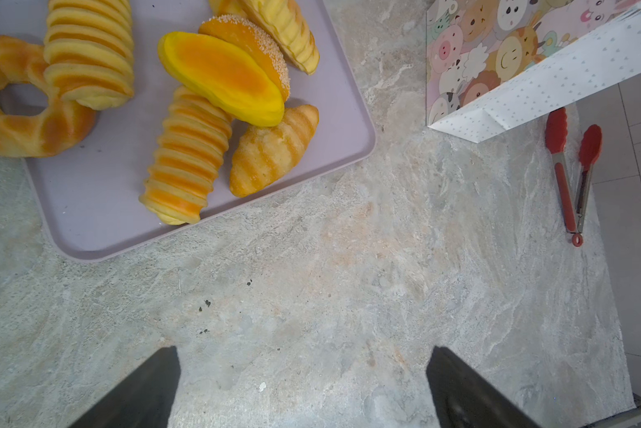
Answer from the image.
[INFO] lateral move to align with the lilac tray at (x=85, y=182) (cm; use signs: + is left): 21.2
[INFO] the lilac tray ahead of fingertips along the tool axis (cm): 19.1
